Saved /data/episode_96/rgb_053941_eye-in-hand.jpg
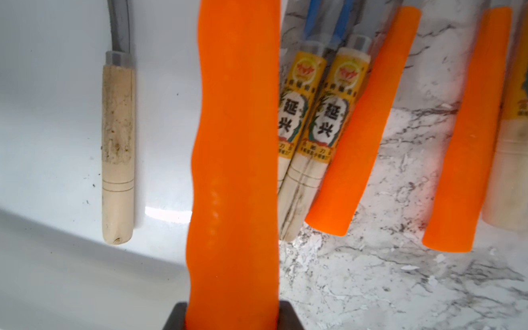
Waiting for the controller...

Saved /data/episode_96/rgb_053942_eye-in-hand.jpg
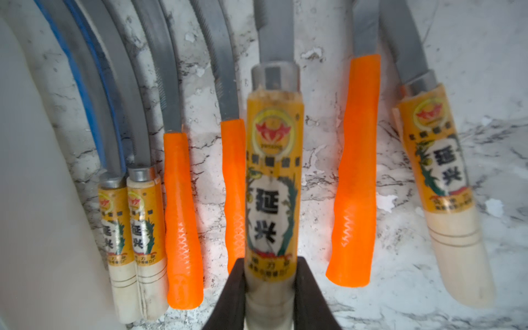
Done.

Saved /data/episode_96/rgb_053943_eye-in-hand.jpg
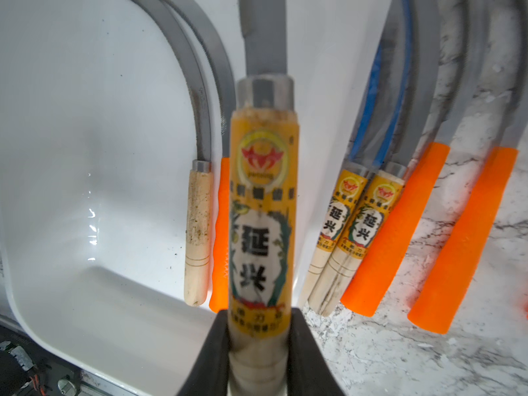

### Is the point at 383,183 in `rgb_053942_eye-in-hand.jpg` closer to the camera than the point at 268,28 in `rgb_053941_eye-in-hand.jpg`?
No

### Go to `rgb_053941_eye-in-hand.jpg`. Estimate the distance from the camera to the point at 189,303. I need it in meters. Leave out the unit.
0.078

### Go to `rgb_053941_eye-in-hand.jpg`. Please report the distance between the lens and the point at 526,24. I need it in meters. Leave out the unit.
0.179

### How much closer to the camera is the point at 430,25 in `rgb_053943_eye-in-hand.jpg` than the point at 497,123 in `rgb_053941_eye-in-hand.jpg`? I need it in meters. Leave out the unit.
0.034

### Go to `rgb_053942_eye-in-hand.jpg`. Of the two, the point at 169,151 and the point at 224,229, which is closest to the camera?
point at 169,151

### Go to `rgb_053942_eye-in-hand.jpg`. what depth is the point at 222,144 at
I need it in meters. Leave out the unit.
0.124

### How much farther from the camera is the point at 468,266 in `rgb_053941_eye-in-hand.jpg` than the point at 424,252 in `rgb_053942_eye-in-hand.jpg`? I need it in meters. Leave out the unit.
0.089

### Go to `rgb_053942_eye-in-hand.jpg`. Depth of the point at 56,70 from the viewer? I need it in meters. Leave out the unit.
0.129

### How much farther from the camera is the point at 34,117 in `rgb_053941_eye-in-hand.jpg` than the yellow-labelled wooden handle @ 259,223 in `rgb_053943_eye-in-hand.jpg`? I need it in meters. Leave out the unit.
0.132

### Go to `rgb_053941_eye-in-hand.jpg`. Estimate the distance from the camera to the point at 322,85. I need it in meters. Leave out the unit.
0.185

